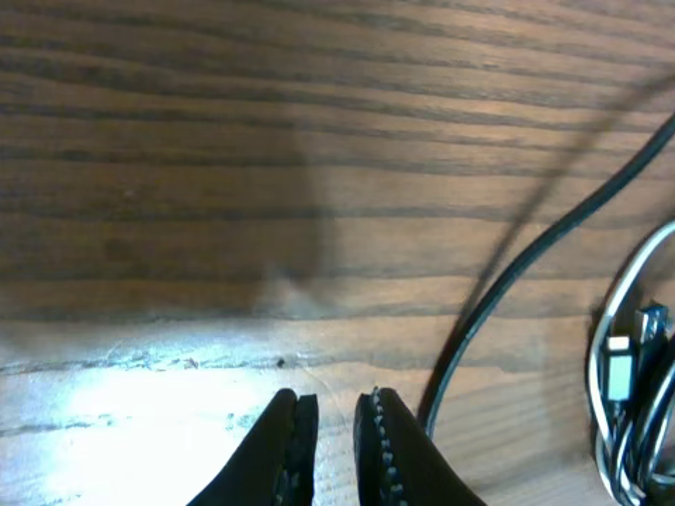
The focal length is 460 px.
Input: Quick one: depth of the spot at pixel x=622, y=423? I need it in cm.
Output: About 17 centimeters
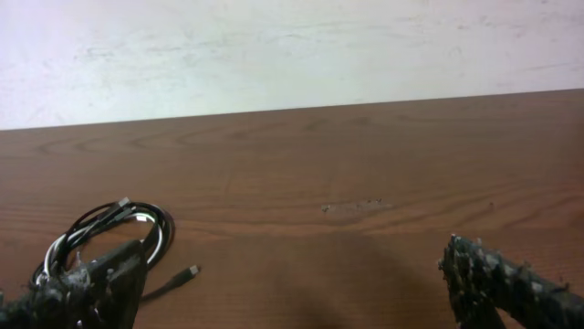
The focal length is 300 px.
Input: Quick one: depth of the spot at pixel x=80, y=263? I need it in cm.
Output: About 32 centimeters
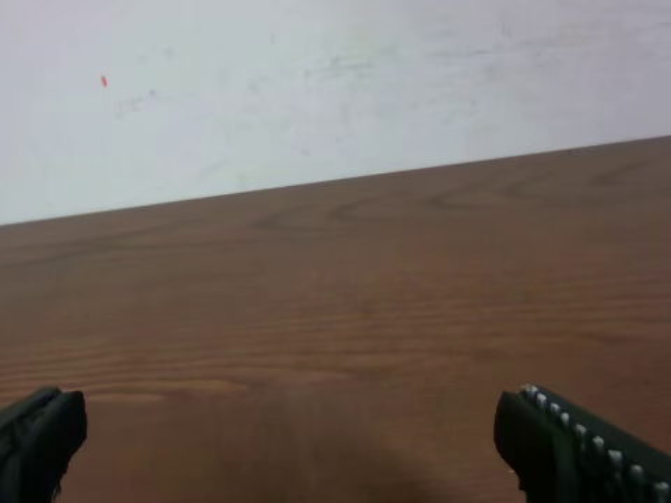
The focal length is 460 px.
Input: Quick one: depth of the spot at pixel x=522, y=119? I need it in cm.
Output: About 62 centimeters
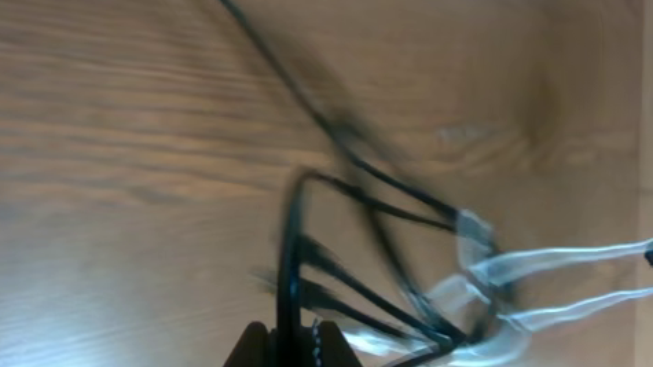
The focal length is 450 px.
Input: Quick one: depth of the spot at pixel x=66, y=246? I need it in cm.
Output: About 26 centimeters
